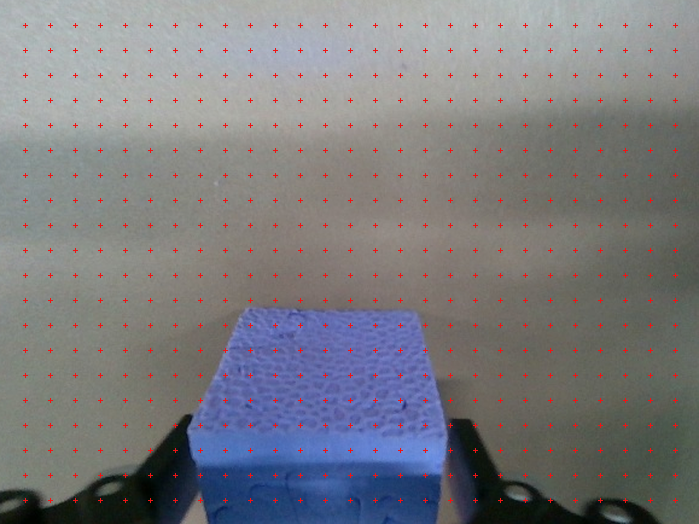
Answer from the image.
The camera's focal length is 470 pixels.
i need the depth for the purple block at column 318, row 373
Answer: Roughly 123 millimeters from the viewpoint.
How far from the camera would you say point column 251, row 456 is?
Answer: Estimated at 106 millimeters.
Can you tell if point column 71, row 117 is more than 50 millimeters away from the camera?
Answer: yes
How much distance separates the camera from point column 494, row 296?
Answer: Around 154 millimeters.
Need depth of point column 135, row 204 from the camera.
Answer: Point column 135, row 204 sits about 144 millimeters away.
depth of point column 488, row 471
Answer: Maybe 119 millimeters.
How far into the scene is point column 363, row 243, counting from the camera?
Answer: It's about 147 millimeters away.
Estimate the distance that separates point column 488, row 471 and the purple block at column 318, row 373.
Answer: Roughly 51 millimeters.
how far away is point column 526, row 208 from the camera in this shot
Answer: I'd say 143 millimeters.
